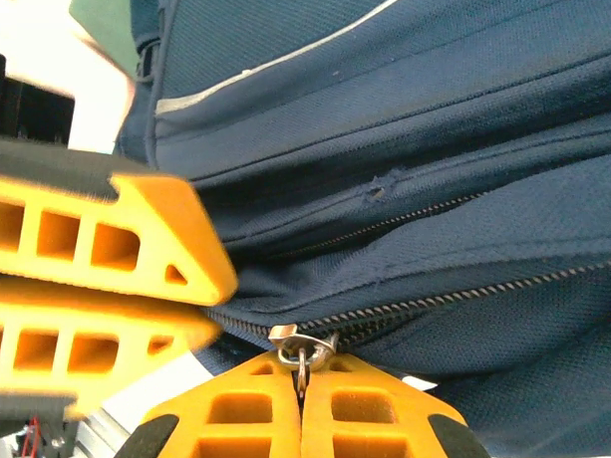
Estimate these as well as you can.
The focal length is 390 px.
depth to point (x=16, y=185):
8 centimetres.
point (x=6, y=257) camera depth:
8 centimetres.
true distance point (x=255, y=198) to the bag at pixel (x=424, y=121):
6 centimetres.
range to the bag at pixel (x=424, y=121):
11 centimetres.
distance camera to point (x=164, y=342):
9 centimetres.
measured distance point (x=16, y=185) to point (x=143, y=343):
4 centimetres.
point (x=545, y=365) ↔ point (x=12, y=230) distance:
13 centimetres.
